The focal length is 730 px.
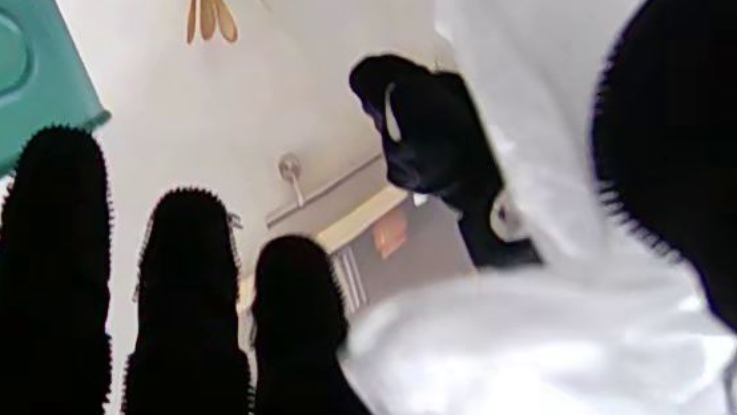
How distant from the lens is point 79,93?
245 millimetres

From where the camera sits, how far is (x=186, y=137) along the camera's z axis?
718 millimetres

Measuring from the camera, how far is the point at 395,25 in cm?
93.5

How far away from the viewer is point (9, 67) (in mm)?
219

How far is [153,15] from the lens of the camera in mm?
701

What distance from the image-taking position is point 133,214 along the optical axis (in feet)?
2.188

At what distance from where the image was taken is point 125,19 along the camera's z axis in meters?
0.679

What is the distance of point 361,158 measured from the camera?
2.936 ft
